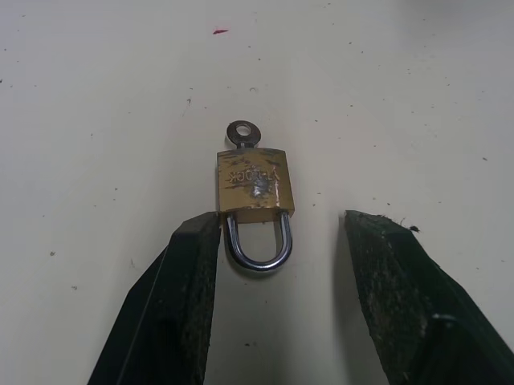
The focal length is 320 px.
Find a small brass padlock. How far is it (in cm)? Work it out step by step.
Pixel: (254, 184)
Edge pixels: (219, 196), (292, 194)
Size in pixels = √((292 - 219)² + (196 - 194)²) = 73 px
Physical size ≈ 2.3 cm
Distance = focal length · physical size / size in pixels = 320 · 2.3 / 73 = 10.1 cm
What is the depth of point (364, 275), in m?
0.091
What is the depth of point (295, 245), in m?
0.102
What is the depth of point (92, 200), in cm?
10.9
